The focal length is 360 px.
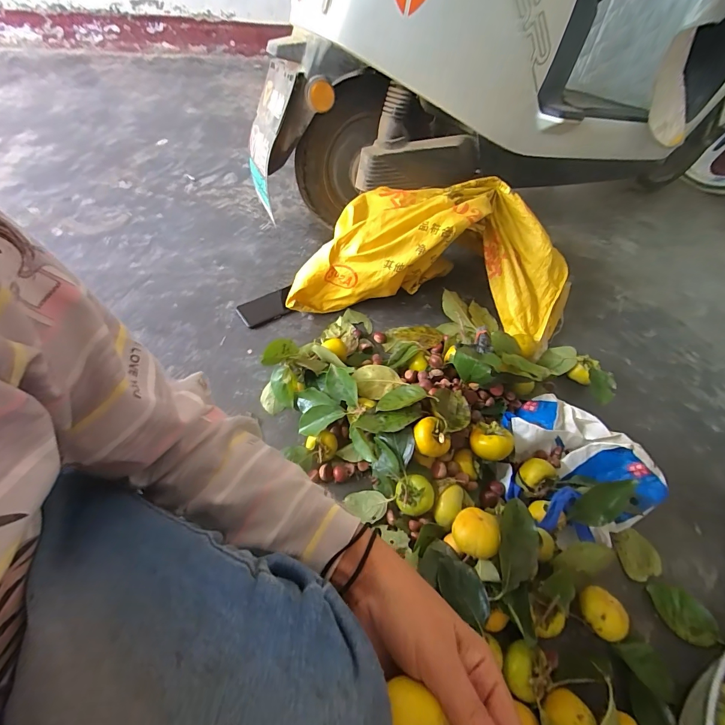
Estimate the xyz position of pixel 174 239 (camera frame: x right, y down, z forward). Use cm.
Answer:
(-54.9, -35.7, 105.7)

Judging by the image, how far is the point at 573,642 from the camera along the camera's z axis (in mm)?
547

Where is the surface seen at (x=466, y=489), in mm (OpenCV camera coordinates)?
(184, 224, 642)

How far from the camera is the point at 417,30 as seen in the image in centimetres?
70.0

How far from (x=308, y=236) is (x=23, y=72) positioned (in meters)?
1.888

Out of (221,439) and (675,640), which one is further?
(675,640)

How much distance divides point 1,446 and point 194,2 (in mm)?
2818

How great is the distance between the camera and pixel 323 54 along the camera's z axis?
75.4cm

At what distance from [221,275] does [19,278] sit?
0.843m

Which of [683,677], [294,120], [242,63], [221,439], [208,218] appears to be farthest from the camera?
[242,63]

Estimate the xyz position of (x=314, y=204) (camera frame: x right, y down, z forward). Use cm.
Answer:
(-13.8, -45.9, 105.1)

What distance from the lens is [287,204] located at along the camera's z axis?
1.223 meters

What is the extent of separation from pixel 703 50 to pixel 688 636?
4.552 feet

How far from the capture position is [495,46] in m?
0.750

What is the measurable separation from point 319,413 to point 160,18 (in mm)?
2551

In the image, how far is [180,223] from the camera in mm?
1104

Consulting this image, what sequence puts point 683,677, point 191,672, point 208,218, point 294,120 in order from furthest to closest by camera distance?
point 208,218 → point 294,120 → point 683,677 → point 191,672

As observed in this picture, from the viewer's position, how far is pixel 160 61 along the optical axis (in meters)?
2.080

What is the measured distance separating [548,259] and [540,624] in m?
0.758

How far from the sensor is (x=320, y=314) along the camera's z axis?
91.2cm

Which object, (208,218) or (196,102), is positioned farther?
(196,102)

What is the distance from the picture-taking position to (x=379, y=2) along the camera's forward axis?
2.260 feet

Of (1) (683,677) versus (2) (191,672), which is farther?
(1) (683,677)
